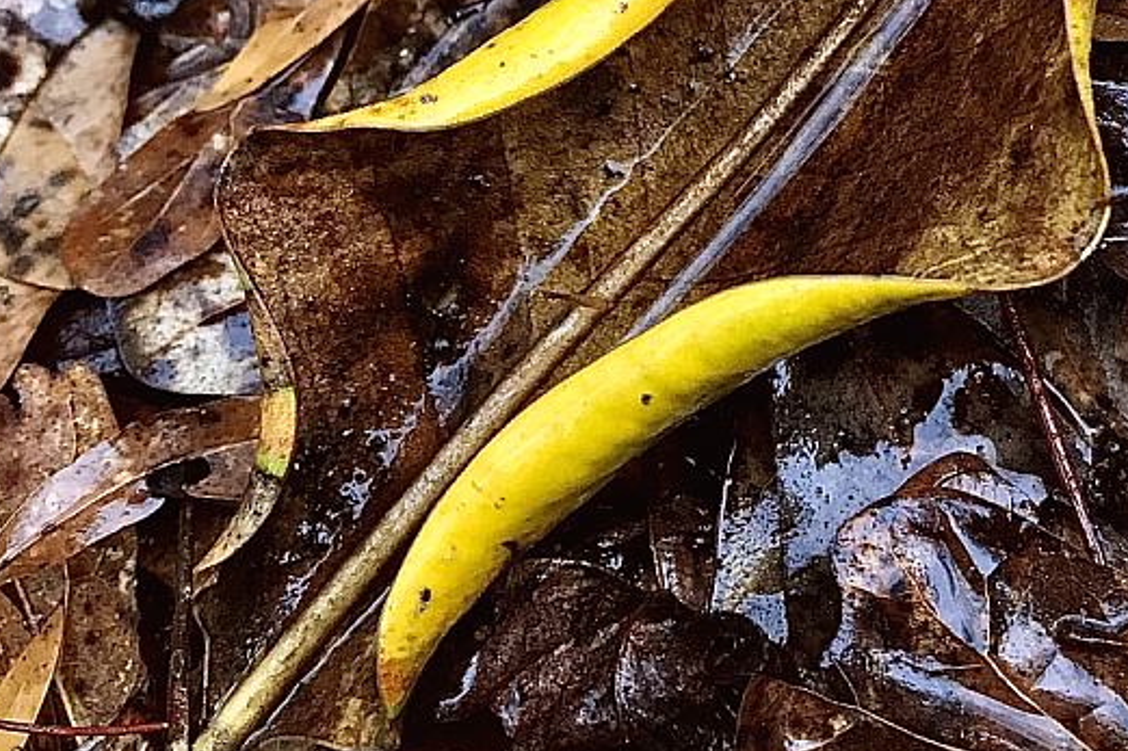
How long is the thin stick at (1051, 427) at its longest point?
Approximately 4.1 cm

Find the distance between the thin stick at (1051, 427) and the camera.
Approximately 29.9 cm

